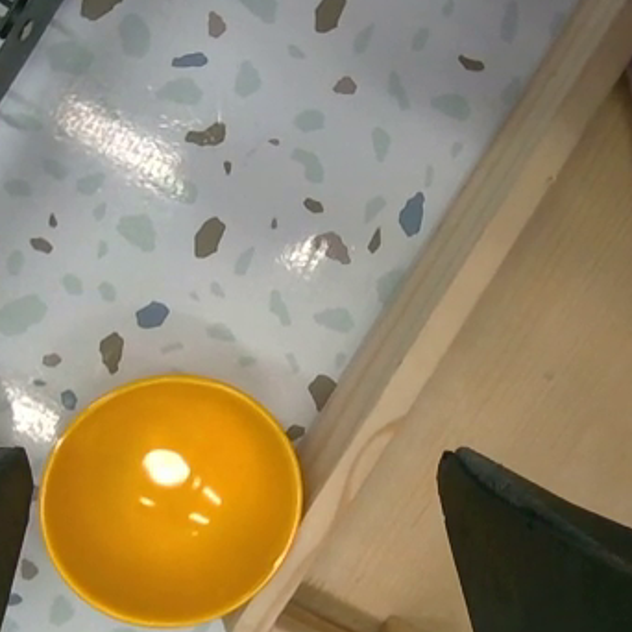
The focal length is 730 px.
With the gripper fingers opening to 0.3 meters, is the yellow bowl at (172,483) too wide to fit between them?
Answer:
No
Versus the yellow bowl at (172,483), is the wooden tray at (529,344) further right or further left in the image?
Answer:
Right
Considering only the image's vertical axis, to reach the wooden tray at (529,344), which way does the yellow bowl at (172,483) need to move?
Answer:
Up
